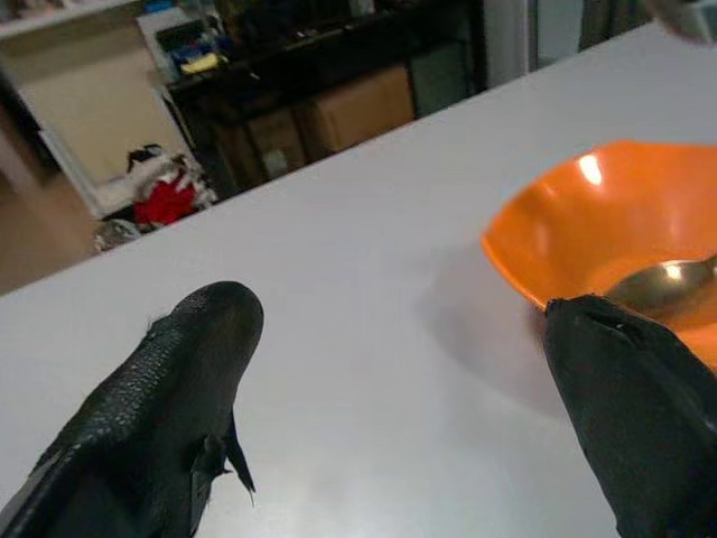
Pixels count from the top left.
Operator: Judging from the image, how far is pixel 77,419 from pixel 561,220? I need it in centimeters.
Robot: About 31.2 cm.
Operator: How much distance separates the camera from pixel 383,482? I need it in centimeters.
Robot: About 23.4 cm.
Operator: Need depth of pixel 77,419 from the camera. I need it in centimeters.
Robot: About 6.0 cm.
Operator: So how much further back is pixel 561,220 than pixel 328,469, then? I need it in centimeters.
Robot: About 6.8 cm.
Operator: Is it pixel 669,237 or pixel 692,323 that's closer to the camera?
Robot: Pixel 692,323.
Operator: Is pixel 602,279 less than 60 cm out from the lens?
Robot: Yes.
